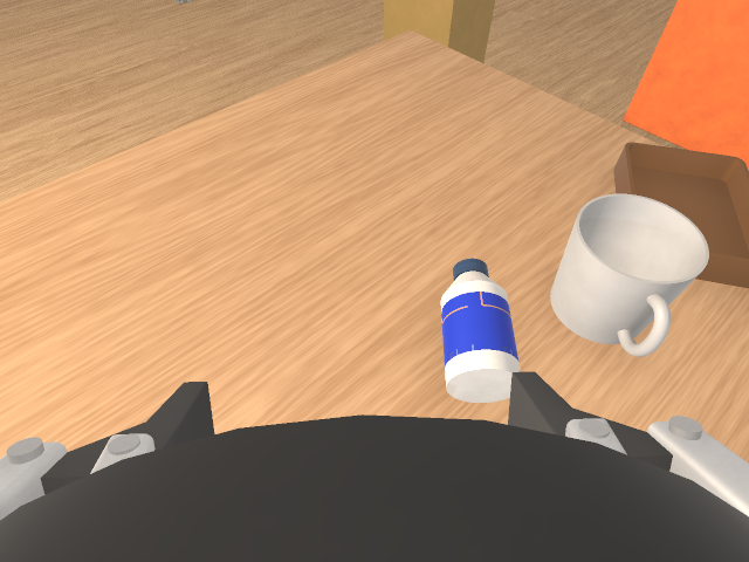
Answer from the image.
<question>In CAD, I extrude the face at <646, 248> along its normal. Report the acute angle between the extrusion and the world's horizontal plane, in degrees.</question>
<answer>around 4 degrees</answer>
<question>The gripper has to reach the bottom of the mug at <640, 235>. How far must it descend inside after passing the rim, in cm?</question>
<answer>around 9 cm</answer>
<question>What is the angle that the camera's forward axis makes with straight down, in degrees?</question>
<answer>around 39 degrees</answer>
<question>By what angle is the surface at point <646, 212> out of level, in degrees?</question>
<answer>around 87 degrees</answer>
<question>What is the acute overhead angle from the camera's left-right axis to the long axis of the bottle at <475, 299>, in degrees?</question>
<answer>around 88 degrees</answer>
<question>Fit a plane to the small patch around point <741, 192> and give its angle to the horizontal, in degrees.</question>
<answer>around 90 degrees</answer>
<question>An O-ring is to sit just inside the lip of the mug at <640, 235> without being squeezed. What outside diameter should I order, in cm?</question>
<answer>around 9 cm</answer>
